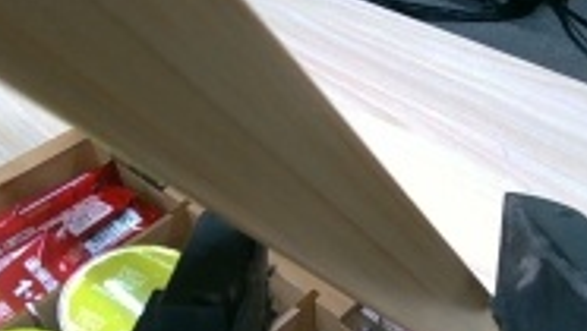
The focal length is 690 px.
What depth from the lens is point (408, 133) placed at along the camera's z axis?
420 millimetres

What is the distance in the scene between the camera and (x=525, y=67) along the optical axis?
0.472 meters

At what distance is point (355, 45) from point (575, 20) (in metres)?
1.467

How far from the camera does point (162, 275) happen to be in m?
0.243

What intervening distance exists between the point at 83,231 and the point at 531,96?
30.5 centimetres

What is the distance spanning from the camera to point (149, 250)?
0.254m

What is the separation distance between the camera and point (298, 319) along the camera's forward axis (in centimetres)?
22.8

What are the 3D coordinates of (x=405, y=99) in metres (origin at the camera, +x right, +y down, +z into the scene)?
(0.074, -0.043, 0.450)

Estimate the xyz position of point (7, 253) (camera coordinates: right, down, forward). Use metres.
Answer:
(-0.106, 0.033, 0.258)

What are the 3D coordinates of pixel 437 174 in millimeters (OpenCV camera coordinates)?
(82, 6, 390)

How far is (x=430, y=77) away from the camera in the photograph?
469mm

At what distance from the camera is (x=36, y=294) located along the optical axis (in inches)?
9.53

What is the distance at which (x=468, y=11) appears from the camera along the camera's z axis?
180.9 cm

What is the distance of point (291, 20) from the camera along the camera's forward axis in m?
0.540

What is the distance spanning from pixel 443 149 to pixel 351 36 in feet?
0.479
